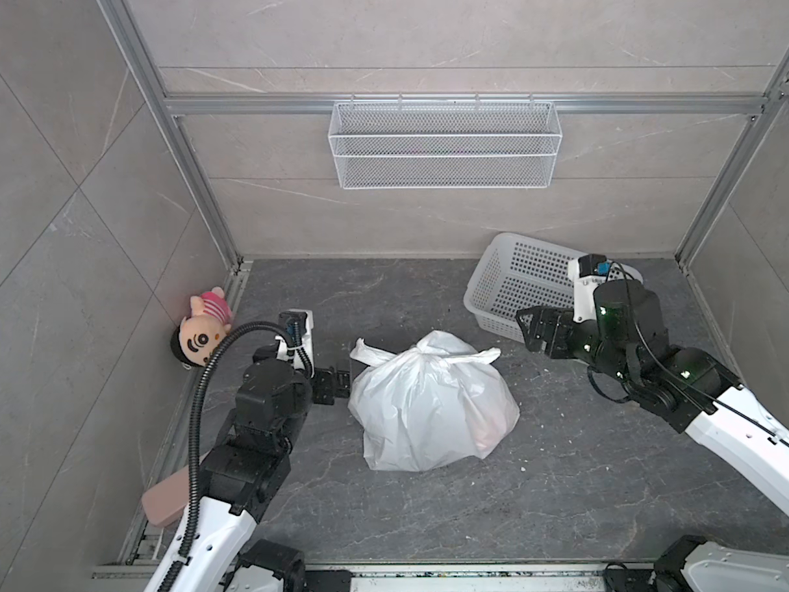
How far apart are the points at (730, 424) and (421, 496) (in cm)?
55.7
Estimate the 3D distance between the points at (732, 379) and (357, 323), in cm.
78.0
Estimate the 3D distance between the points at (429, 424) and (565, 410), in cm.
33.9
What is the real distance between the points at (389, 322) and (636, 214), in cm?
66.8
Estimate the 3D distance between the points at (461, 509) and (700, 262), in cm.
90.6
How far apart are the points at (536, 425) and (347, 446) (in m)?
0.374
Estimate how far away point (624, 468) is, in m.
0.890
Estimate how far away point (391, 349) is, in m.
0.800
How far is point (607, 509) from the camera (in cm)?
84.1
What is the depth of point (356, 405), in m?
0.782
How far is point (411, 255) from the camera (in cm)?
125.9
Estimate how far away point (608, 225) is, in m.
1.199
